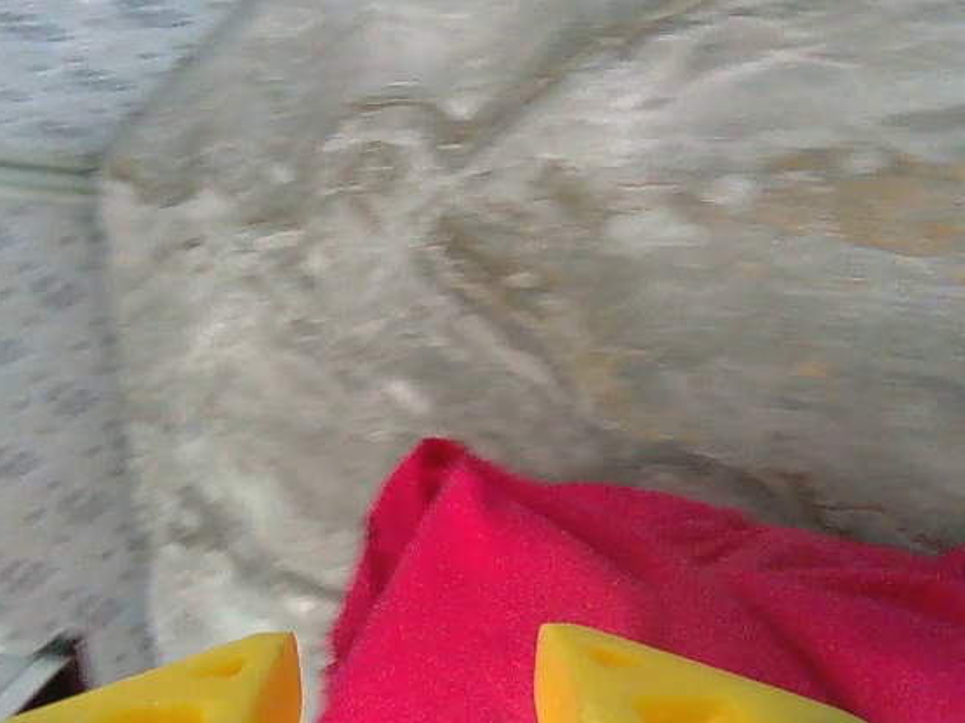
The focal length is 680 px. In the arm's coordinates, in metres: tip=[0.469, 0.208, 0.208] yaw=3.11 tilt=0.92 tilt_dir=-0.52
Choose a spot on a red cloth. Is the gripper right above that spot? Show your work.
Red cloth: pixel (781, 633)
Spot straight below the gripper: (857, 484)
Error right in the picture ≈ 0.007 m (measured parallel to the ground, though from here the point appears left of the landing spot)
Error up in the picture ≈ -0.025 m
Picture right, in the arm's axes = (cos(yaw), sin(yaw)) = (cos(3.11), sin(3.11)) = (-1.000, 0.032)
Picture up, in the arm's axes = (-sin(yaw), cos(yaw)) = (-0.032, -1.000)
Move = error right * picture right + error up * picture up = 0.007 * (-1.000, 0.032) + (-0.025) * (-0.032, -1.000) = (-0.006, 0.025) m
New position = tip + move = (0.469, 0.208) + (-0.006, 0.025) = (0.463, 0.233) m
Distance to move = sqrt((-0.006)^2 + 0.025^2) = 0.026 m
Lined up (within 0.02 m)? 0.026 >= 0.02, so no
